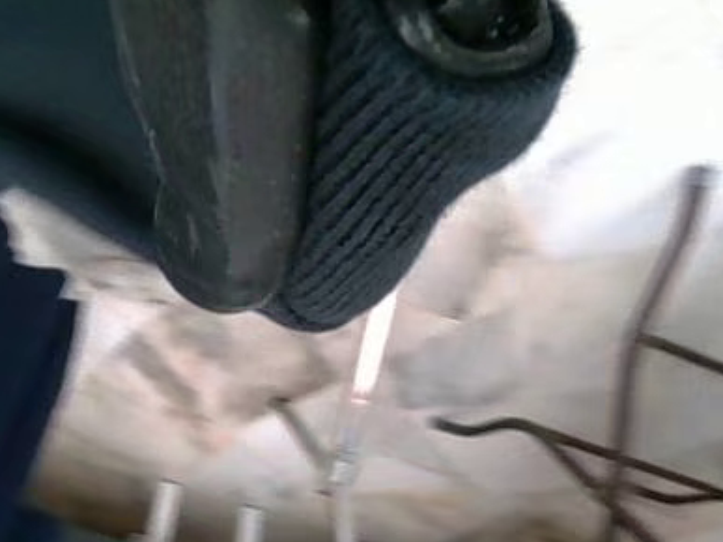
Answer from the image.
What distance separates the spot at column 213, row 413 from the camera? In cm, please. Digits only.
124.2
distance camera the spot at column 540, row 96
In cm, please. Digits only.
7.2
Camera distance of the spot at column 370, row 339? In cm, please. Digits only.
96.6
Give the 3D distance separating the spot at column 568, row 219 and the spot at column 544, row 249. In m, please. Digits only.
0.051
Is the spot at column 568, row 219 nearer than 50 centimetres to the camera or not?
No.
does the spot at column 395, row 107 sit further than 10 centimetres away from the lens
No.
